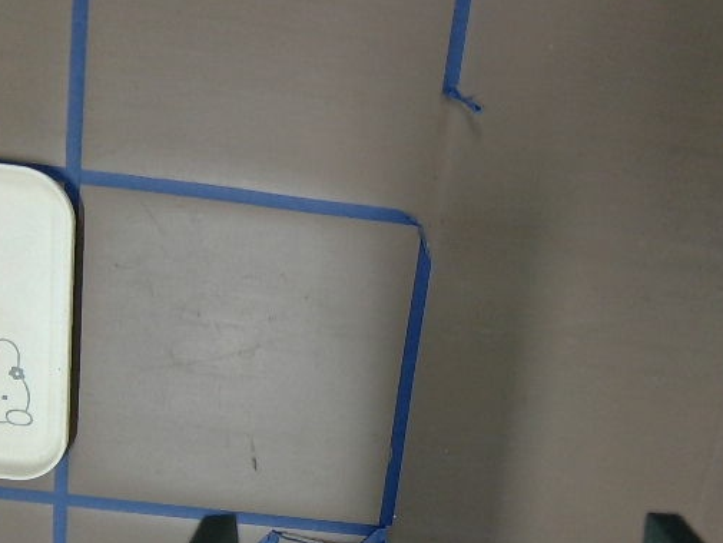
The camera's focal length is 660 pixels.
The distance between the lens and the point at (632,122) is 17.0 in.
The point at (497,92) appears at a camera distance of 17.0 in.
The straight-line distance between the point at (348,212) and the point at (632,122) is 7.8 in.
